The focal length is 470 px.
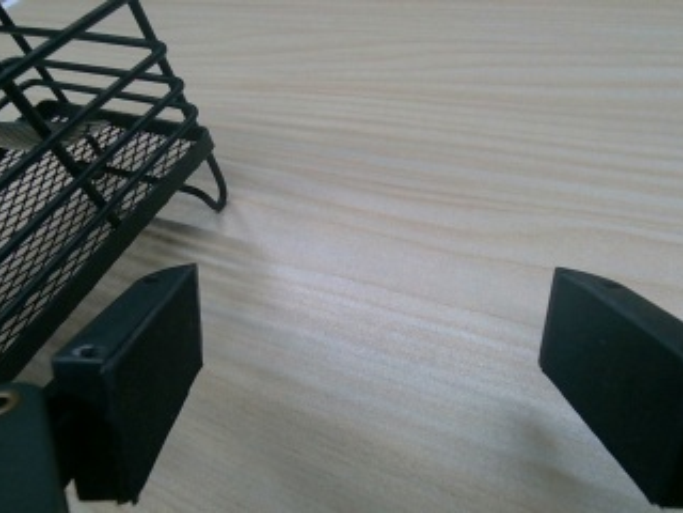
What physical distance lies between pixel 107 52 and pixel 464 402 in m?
0.279

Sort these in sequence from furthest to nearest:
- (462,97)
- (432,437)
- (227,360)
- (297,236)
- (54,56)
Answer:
(54,56), (462,97), (297,236), (227,360), (432,437)

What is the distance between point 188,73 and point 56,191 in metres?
0.092

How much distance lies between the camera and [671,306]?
0.126 meters

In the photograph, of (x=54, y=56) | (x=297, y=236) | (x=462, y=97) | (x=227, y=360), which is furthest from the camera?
(x=54, y=56)

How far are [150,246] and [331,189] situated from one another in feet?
0.229

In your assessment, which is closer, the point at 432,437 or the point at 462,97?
the point at 432,437

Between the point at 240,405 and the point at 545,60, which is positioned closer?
the point at 240,405

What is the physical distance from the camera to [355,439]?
0.384 feet

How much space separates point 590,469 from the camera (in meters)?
0.106

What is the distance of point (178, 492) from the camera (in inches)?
4.53

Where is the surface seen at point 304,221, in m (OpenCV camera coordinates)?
(-0.013, -0.012, 0.164)

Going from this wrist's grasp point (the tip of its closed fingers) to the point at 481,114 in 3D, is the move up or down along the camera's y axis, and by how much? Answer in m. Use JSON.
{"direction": "up", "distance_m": 0.063}

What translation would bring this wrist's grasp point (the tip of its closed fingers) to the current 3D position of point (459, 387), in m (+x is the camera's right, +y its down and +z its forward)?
(0.026, 0.028, 0.008)

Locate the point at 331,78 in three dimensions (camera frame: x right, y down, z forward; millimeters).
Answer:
(-5, -84, 217)

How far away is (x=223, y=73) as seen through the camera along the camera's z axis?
0.772 ft

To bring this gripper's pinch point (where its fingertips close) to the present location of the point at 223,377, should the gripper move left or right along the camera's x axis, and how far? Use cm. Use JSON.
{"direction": "left", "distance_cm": 3.9}

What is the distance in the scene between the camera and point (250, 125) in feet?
0.669

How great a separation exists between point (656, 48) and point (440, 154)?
10.6 cm

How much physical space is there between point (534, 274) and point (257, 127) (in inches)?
5.10

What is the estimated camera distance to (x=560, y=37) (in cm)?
21.0

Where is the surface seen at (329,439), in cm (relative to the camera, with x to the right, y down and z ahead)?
(-0.3, 4.6, 11.8)

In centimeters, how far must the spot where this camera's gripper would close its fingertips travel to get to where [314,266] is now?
4.1

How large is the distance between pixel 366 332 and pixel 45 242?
0.434ft

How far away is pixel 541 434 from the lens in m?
0.112

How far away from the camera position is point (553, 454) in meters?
0.109

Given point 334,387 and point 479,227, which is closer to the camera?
point 334,387
